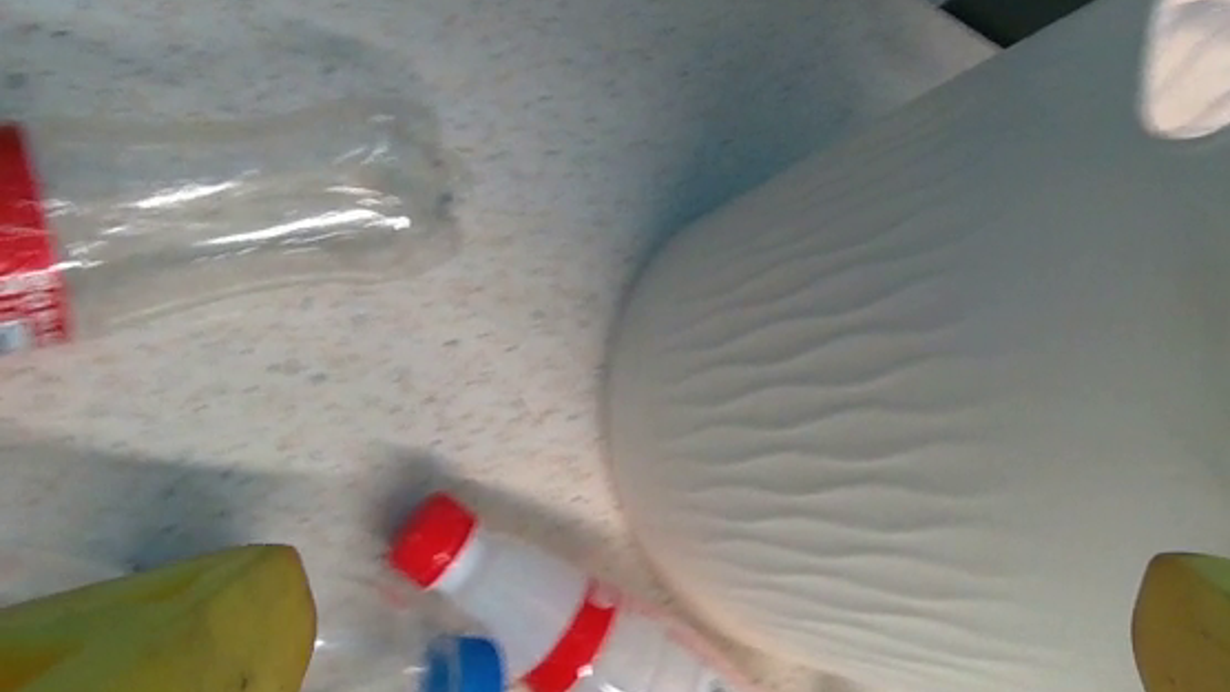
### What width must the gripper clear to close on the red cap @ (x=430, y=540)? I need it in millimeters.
Around 28 mm, I'd say.

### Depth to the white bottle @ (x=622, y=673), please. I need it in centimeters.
I'd estimate 29.7 cm.

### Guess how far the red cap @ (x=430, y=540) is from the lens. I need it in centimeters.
It's roughly 28.9 cm from the lens.

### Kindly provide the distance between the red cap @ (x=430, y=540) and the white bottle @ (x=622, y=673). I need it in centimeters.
About 8.1 cm apart.

